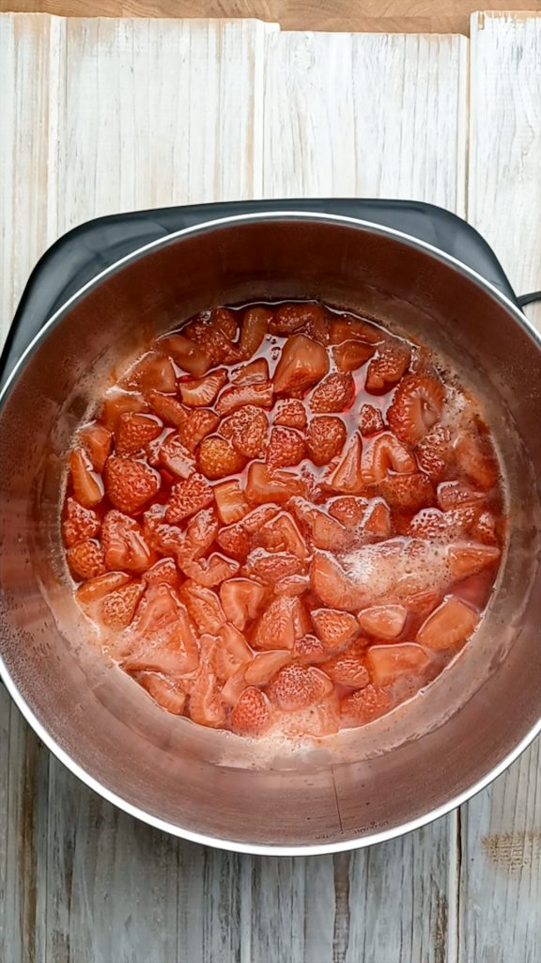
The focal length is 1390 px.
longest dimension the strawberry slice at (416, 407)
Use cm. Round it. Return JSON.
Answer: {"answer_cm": 3}
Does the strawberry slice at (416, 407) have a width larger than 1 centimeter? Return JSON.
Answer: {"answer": true}
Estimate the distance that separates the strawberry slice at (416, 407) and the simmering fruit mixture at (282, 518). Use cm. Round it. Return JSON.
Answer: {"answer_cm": 8}
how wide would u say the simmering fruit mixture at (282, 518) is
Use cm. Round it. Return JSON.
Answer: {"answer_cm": 21}
